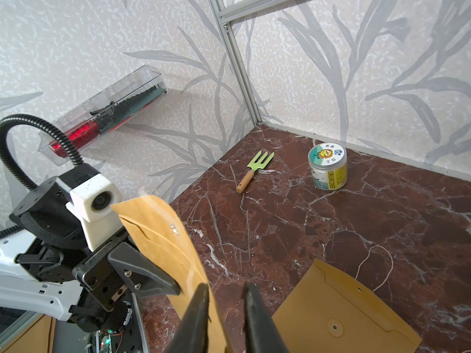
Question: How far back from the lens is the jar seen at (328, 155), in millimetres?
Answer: That's 480 millimetres.

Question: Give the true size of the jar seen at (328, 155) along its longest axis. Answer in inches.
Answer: 4.4 inches.

